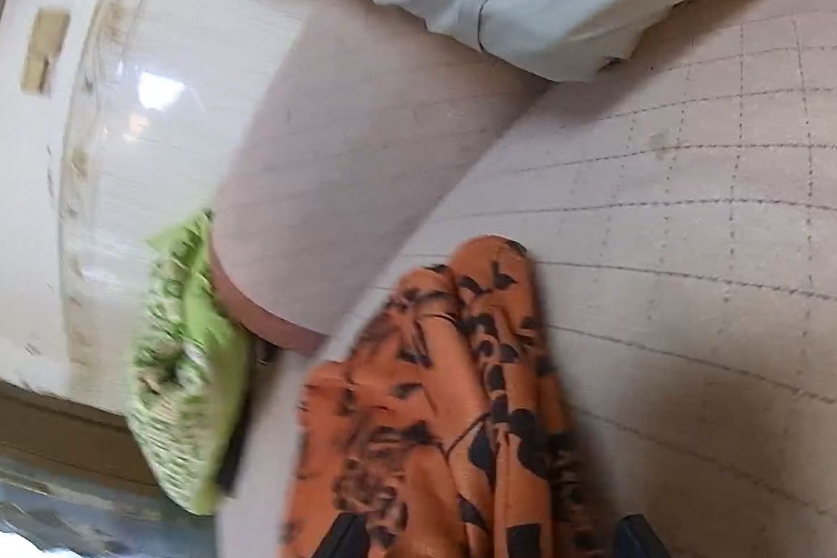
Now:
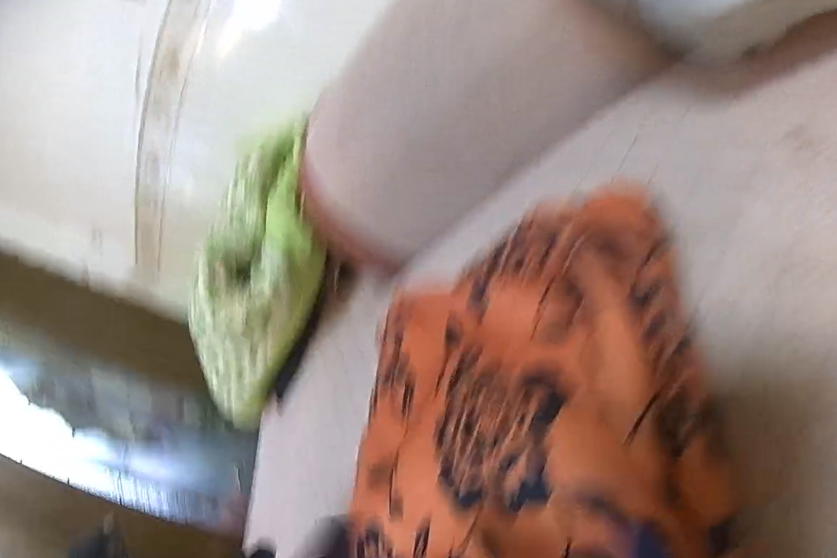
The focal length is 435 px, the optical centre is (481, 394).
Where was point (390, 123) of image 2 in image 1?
[283, 203]
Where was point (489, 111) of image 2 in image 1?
[373, 176]
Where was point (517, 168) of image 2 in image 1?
[409, 227]
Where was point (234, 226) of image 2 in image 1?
[156, 323]
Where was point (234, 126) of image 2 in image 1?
[146, 222]
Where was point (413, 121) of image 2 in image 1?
[303, 198]
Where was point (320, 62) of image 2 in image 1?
[216, 147]
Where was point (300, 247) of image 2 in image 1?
[221, 339]
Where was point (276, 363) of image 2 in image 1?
[218, 451]
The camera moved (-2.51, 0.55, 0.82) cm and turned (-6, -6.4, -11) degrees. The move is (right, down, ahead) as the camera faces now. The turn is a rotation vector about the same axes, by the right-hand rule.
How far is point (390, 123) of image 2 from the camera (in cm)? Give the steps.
In image 1: (283, 203)
Lens distortion: too large to triangulate
Depth by eye ~ 37.8 cm
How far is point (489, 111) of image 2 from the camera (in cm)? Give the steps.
In image 1: (373, 176)
Lens distortion: too large to triangulate
Depth by eye ~ 33.6 cm
